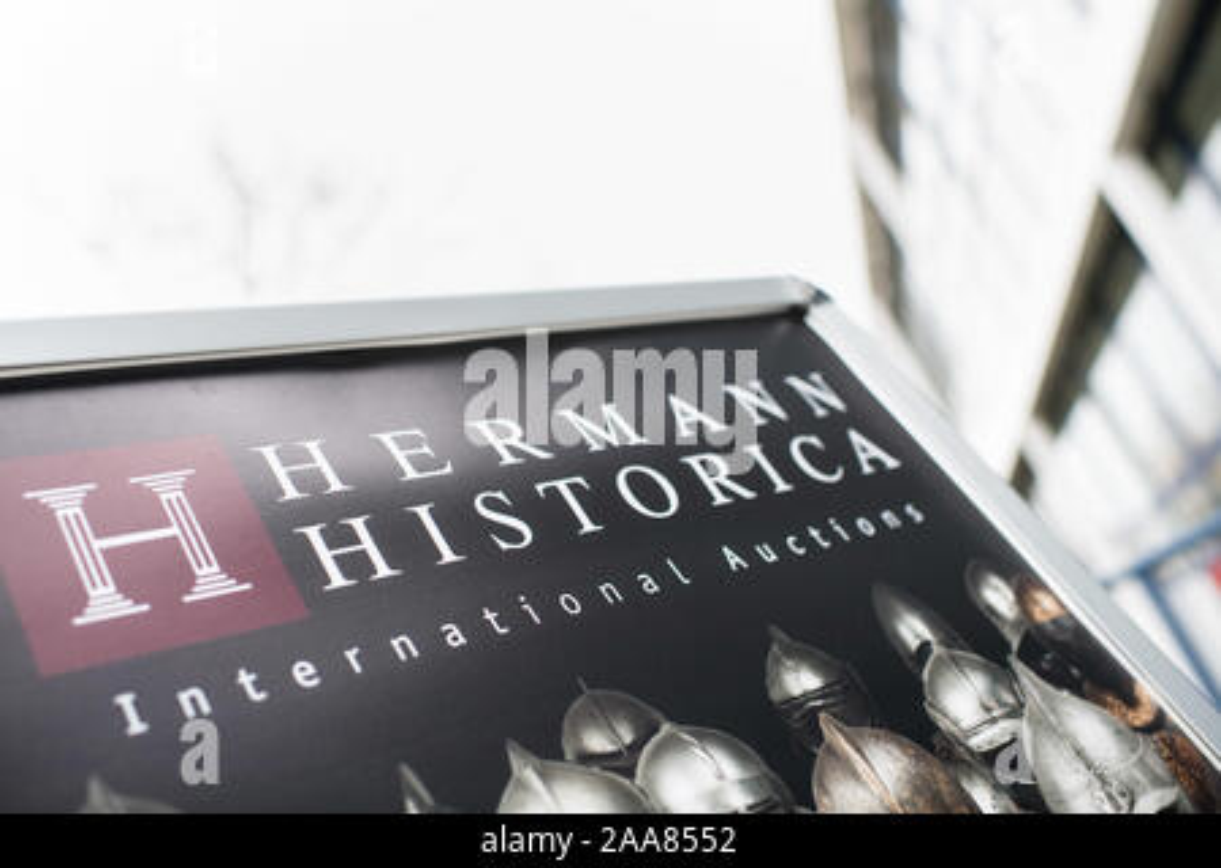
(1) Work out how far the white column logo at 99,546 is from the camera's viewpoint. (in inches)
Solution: 24.4in
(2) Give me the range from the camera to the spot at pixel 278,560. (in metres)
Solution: 0.650m
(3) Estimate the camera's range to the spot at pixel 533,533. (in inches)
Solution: 28.0in
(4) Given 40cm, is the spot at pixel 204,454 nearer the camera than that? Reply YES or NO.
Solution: NO
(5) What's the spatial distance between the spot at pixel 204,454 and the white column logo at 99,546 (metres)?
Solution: 0.077m
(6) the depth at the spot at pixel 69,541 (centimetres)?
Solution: 61.7cm
